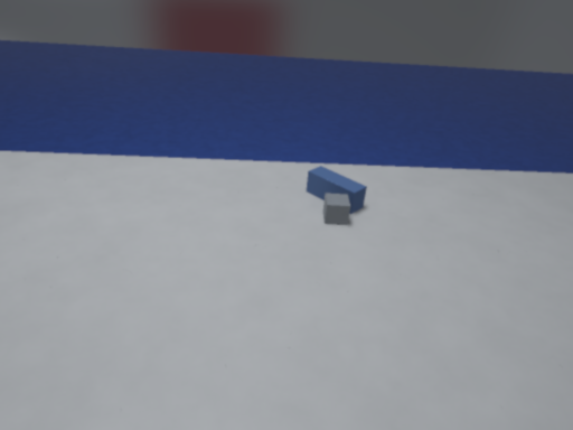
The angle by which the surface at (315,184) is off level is 90°.
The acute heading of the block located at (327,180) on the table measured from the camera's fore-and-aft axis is 48°.
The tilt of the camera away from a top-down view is 58°.
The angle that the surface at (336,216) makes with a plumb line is 0°.
